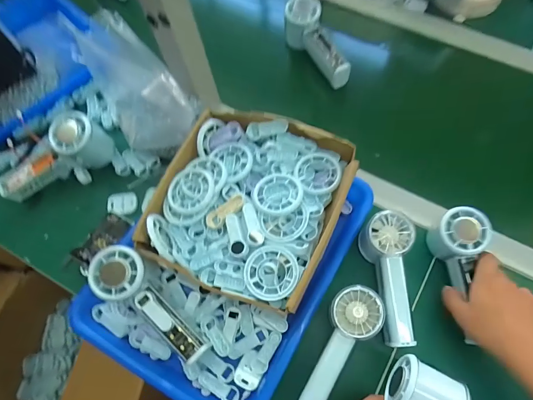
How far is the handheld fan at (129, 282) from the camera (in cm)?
36.9
